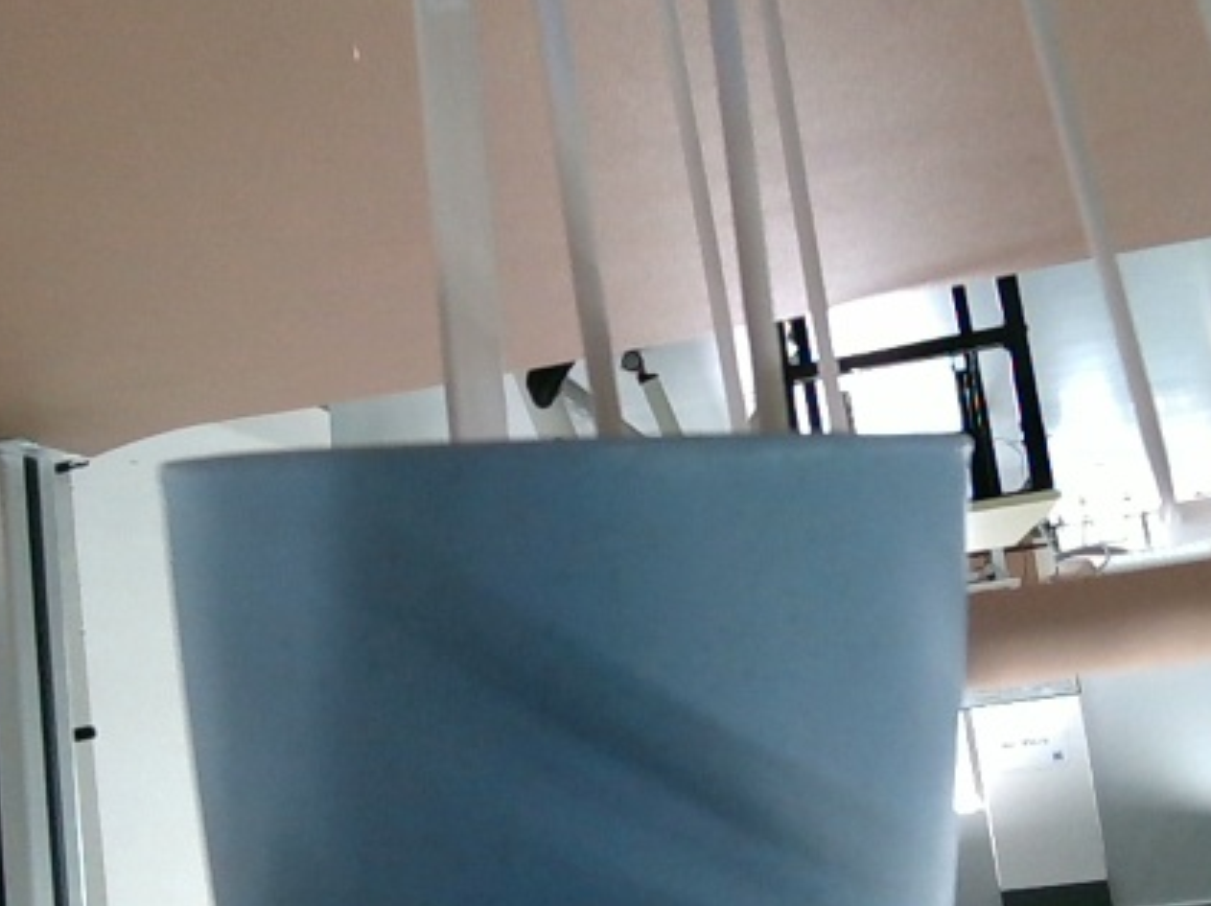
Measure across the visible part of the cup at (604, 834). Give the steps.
Physical size: about 7.9 cm
Edges: (208, 834), (953, 834)
Apparent size = 953 - 208 = 745 px
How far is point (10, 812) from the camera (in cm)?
56.1
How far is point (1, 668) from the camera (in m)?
0.574
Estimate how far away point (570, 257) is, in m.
0.399
